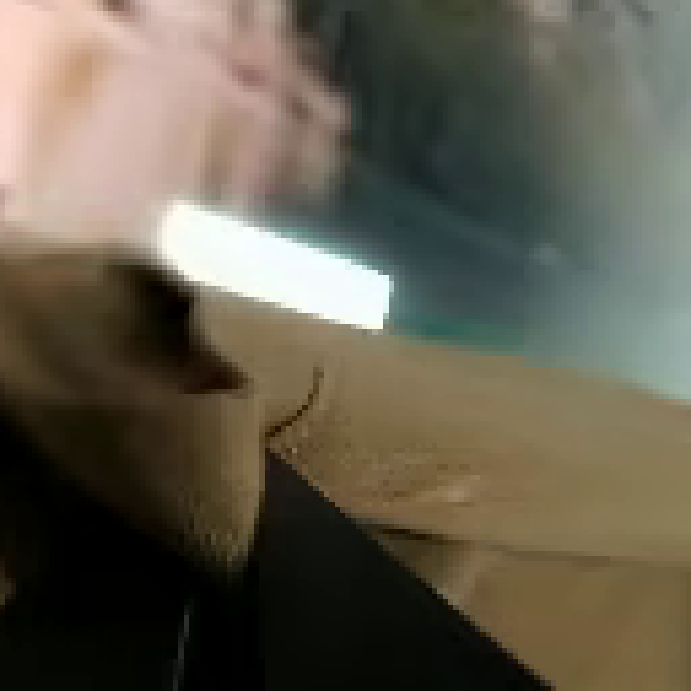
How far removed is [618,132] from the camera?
0.579 metres

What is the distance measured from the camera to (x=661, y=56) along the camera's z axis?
60.8cm

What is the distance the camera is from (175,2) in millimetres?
329

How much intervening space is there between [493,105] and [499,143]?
1.5 centimetres

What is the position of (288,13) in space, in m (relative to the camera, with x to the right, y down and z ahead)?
(-0.016, -0.096, 0.371)

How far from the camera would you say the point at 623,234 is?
0.595 meters

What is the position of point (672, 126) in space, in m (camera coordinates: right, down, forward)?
(0.155, -0.104, 0.630)

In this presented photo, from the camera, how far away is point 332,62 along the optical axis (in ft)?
1.287

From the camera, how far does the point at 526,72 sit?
19.74 inches

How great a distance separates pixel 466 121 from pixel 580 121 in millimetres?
96

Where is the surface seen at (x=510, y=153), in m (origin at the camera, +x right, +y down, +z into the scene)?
(0.062, -0.073, 0.498)

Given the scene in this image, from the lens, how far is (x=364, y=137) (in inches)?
16.22

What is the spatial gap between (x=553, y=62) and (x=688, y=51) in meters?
0.143

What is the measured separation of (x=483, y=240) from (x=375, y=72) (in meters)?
0.097

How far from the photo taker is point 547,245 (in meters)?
0.533

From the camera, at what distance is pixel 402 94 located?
0.429 m
